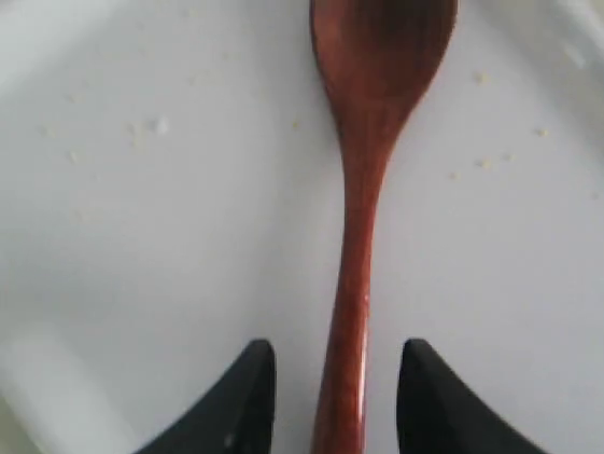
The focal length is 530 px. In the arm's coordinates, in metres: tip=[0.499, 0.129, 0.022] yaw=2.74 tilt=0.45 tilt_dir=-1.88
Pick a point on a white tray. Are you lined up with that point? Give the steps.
White tray: pixel (158, 252)
Spot straight below the gripper: (341, 367)
Offset right in the picture ≈ -0.052 m
Offset up in the picture ≈ 0.029 m
Picture right, in the arm's axes = (cos(yaw), sin(yaw)) = (cos(2.74), sin(2.74)) = (-0.920, 0.391)
Picture up, in the arm's axes = (-sin(yaw), cos(yaw)) = (-0.391, -0.920)
Move = offset right · picture right + offset up · picture up = -0.052 · (-0.920, 0.391) + 0.029 · (-0.391, -0.920) = (0.037, -0.047) m
Goal = tip + move = (0.499, 0.129) + (0.037, -0.047) = (0.536, 0.082) m
Distance to move = √(0.037² + (-0.047)²) = 0.060 m
Lined up (within 0.02 m)? 0.060 ≥ 0.02, so no
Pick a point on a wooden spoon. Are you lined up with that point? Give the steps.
Wooden spoon: pixel (379, 49)
Spot straight below the gripper: (341, 367)
Offset right in the picture ≈ 0.009 m
Offset up in the picture ≈ 0.082 m
Picture right, in the arm's axes = (cos(yaw), sin(yaw)) = (cos(2.74), sin(2.74)) = (-0.920, 0.391)
Picture up, in the arm's axes = (-sin(yaw), cos(yaw)) = (-0.391, -0.920)
Move = offset right · picture right + offset up · picture up = 0.009 · (-0.920, 0.391) + 0.082 · (-0.391, -0.920) = (-0.040, -0.072) m
Goal = tip + move = (0.499, 0.129) + (-0.040, -0.072) = (0.459, 0.057) m
Distance to move = √((-0.040)² + (-0.072)²) = 0.082 m
Lined up (within 0.02 m)? 0.082 ≥ 0.02, so no
